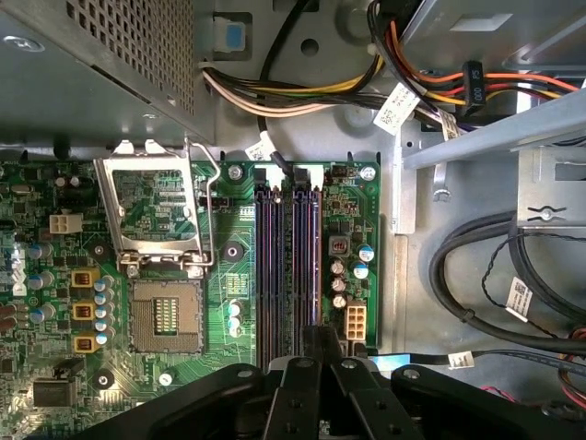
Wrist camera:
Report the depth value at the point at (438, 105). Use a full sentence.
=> In camera coordinates, the point at (438, 105) has a depth of 18.0 centimeters.
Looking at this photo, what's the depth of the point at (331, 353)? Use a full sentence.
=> Seen from the camera, the point at (331, 353) lies at a depth of 13.1 centimeters.
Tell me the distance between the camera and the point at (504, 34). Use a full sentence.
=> Measured from the camera, the point at (504, 34) is 14.7 centimeters away.
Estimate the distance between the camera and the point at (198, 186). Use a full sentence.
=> From the lens, the point at (198, 186) is about 19.6 centimeters away.
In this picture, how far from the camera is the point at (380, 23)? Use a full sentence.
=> From where the picture was taken, the point at (380, 23) is about 14.7 centimeters away.
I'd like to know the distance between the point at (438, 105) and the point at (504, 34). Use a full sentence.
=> Taking depth into account, the point at (438, 105) and the point at (504, 34) are 4.0 centimeters apart.
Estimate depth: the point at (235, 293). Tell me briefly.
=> The depth of the point at (235, 293) is 20.3 centimeters.
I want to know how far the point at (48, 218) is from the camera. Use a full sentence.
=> Relative to the camera, the point at (48, 218) sits at a depth of 20.0 centimeters.
